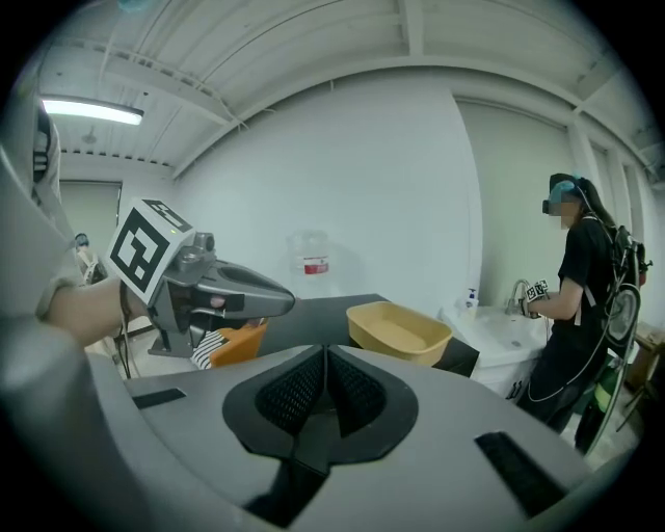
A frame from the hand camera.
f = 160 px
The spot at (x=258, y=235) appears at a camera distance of 138 cm.
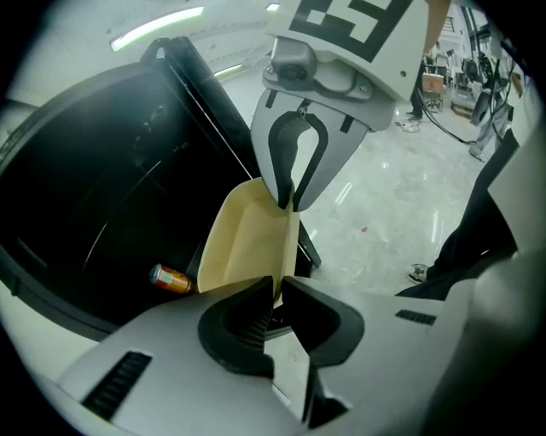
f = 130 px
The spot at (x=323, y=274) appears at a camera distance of 77 cm.
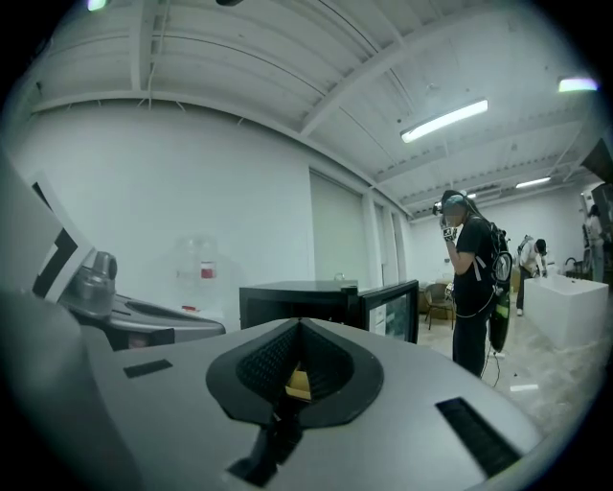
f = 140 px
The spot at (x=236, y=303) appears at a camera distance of 107 cm.
